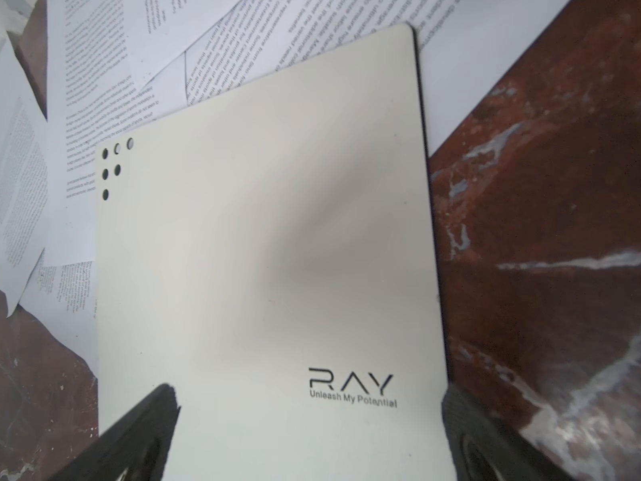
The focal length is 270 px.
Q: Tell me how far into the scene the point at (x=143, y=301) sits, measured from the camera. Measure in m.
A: 0.197 m
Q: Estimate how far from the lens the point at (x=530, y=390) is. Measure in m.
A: 0.104 m
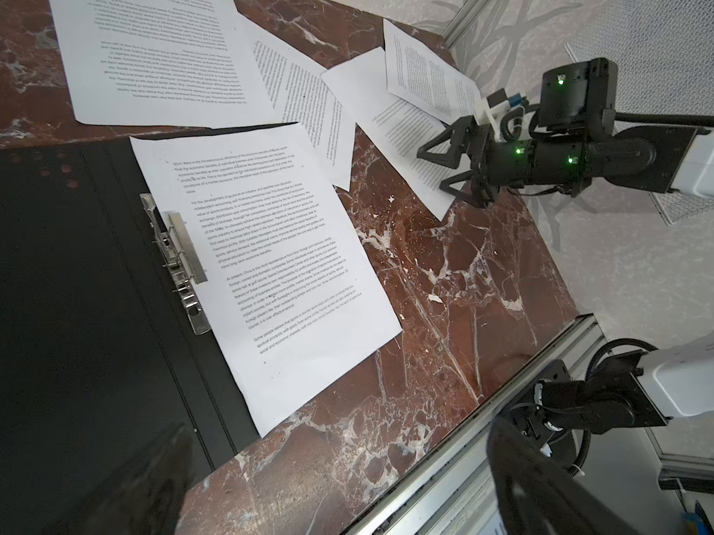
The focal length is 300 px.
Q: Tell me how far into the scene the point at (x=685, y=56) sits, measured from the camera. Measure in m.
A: 0.532 m
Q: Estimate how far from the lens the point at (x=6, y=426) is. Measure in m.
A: 0.192 m
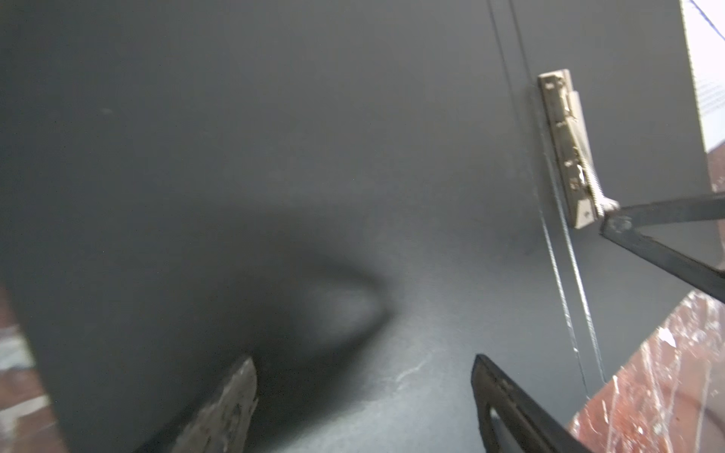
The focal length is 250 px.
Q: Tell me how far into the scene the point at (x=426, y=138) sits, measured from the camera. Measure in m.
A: 0.133 m
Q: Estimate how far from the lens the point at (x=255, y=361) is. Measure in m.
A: 0.100 m
